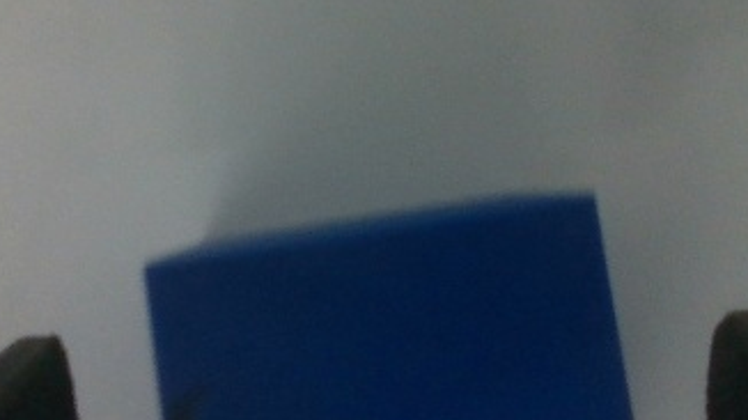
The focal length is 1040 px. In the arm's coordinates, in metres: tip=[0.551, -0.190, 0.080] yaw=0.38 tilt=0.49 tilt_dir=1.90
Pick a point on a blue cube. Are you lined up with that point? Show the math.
Blue cube: at (402, 372)
Going straight down, the gripper lands at: (409, 389)
Gap right in the image: about 0.000 m
Gap up in the image: about 0.002 m
Image right, in the arm's axes = (cos(yaw), sin(yaw)) = (cos(0.38), sin(0.38)) = (0.929, 0.371)
Image up, in the arm's axes = (-sin(yaw), cos(yaw)) = (-0.371, 0.929)
Move = gap right * image right + gap up * image up = 0.000 * (0.929, 0.371) + 0.002 * (-0.371, 0.929) = (-0.001, 0.002) m
New position = tip + move = (0.551, -0.190) + (-0.001, 0.002) = (0.550, -0.188) m
Distance to move = sqrt((-0.001)^2 + 0.002^2) = 0.002 m
Lined up (within 0.02 m)? 0.002 < 0.02, so yes
